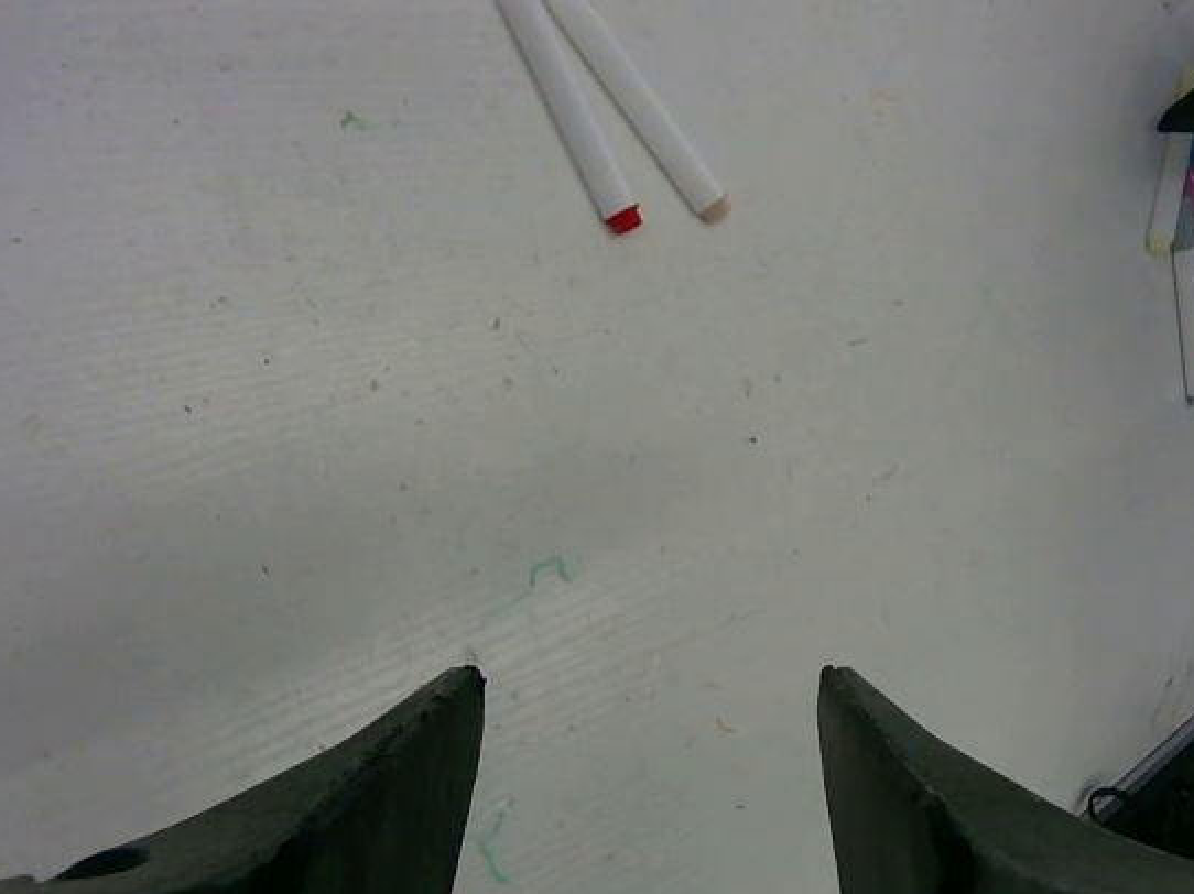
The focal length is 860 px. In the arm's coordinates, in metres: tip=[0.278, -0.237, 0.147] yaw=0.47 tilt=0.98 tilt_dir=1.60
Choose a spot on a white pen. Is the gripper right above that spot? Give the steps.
White pen: at (591, 34)
Where the gripper would land: (433, 617)
Error right in the picture ≈ 0.046 m
Error up in the picture ≈ 0.193 m
Picture right, in the arm's axes = (cos(yaw), sin(yaw)) = (cos(0.47), sin(0.47)) = (0.892, 0.453)
Picture up, in the arm's axes = (-sin(yaw), cos(yaw)) = (-0.453, 0.892)
Move = error right × picture right + error up × picture up = 0.046 × (0.892, 0.453) + 0.193 × (-0.453, 0.892) = (-0.046, 0.193) m
New position = tip + move = (0.278, -0.237) + (-0.046, 0.193) = (0.232, -0.044) m
Distance to move = √((-0.046)² + 0.193²) = 0.198 m
Lined up (within 0.02 m)? 0.198 ≥ 0.02, so no
